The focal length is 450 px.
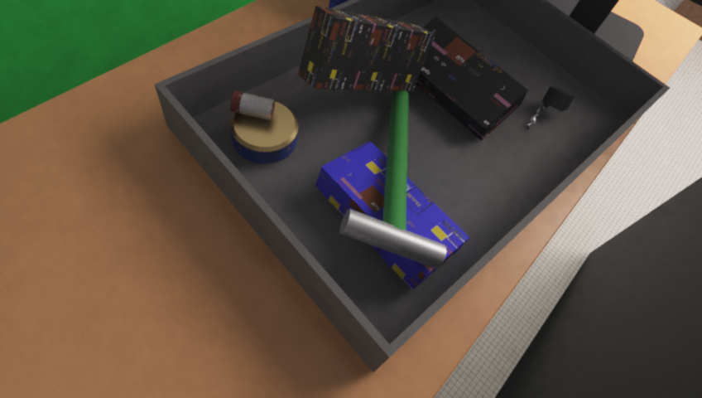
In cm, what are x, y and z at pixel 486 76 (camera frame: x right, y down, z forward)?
(19.2, -17.3, 63.4)

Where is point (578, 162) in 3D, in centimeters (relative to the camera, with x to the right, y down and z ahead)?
(33.5, -5.4, 65.8)

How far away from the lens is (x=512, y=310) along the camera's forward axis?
1323mm

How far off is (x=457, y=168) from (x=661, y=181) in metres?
1.484

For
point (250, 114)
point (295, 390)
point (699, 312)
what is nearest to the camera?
point (295, 390)

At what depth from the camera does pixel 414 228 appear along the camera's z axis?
0.506 meters

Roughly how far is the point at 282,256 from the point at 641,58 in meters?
0.762

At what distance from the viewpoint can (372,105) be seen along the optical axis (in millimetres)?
654

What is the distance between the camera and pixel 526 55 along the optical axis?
2.525ft

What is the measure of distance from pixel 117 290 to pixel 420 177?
383mm

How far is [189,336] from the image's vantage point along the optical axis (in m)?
0.455

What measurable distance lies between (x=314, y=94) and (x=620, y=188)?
1.439m

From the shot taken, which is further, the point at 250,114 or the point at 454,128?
the point at 454,128

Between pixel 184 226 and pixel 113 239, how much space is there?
0.244 ft

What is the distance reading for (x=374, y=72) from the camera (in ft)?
1.889

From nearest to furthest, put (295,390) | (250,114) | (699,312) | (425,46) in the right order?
(295,390)
(250,114)
(425,46)
(699,312)

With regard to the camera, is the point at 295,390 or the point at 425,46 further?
the point at 425,46

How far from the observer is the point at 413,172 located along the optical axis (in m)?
0.602

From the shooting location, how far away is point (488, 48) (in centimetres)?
76.3

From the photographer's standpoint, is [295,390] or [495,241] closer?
[295,390]

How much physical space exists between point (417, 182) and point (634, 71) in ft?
1.298

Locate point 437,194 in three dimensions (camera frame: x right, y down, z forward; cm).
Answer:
(11.4, -0.6, 59.0)

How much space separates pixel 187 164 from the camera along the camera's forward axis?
55.9 cm
